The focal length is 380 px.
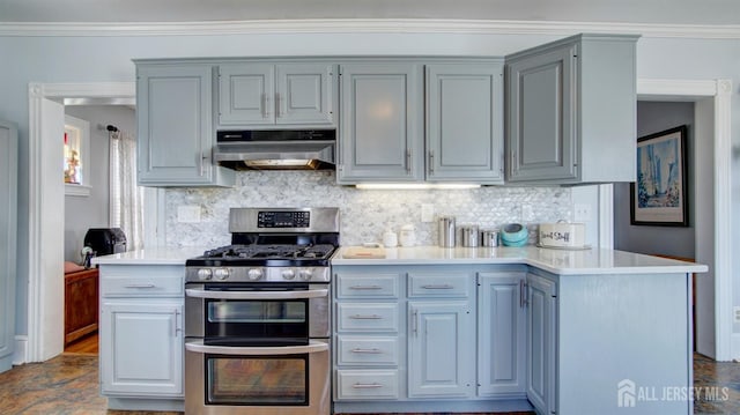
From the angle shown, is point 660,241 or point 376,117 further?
point 660,241

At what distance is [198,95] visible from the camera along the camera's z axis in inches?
97.0

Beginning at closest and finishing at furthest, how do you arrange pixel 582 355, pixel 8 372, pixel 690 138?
pixel 582 355 → pixel 8 372 → pixel 690 138

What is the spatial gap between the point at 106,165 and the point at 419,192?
3.84m

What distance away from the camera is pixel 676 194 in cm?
351

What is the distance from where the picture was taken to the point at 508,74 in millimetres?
2457

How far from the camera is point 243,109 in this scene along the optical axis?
2463 millimetres

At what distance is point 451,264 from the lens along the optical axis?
2.14 m

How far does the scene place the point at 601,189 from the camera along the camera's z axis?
2.83 m

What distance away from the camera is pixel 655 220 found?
377cm

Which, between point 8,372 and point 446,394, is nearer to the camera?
point 446,394

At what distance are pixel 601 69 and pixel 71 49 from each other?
145 inches

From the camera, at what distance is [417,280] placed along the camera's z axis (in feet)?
7.01

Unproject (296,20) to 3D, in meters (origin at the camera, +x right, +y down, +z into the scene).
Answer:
(-0.54, -1.37, 2.78)

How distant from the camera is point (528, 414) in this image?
2203mm

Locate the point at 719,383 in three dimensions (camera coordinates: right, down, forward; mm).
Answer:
(2303, 1157, 2510)

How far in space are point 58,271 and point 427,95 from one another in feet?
10.1

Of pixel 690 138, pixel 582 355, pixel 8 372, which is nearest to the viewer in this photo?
pixel 582 355

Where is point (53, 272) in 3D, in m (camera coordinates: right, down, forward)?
(-2.42, 0.50, 2.91)

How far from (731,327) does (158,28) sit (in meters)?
4.82

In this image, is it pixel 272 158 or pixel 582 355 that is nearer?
pixel 582 355

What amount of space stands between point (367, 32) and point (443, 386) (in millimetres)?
2431

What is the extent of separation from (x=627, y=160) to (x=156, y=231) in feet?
10.4
